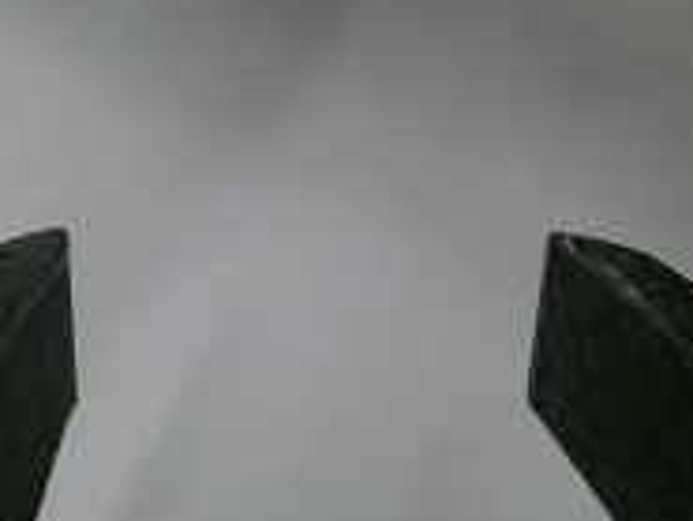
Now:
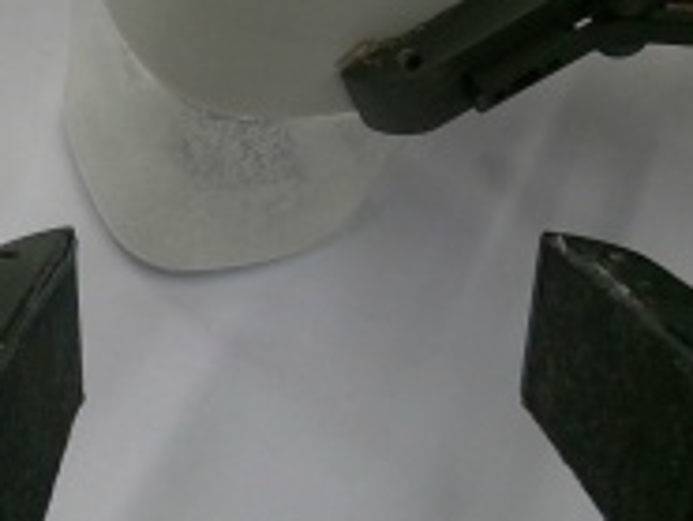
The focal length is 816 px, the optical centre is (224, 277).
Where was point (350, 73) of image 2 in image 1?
moved
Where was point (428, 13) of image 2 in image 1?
moved
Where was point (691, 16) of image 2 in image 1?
moved
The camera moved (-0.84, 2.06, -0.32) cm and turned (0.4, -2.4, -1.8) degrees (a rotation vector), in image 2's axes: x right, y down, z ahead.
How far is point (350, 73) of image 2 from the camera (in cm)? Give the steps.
Match in image 1: it moved, so can't triangulate
Depth ≈ 14.5 cm
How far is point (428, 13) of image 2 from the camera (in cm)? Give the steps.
Match in image 1: it moved, so can't triangulate
Depth ≈ 13.8 cm
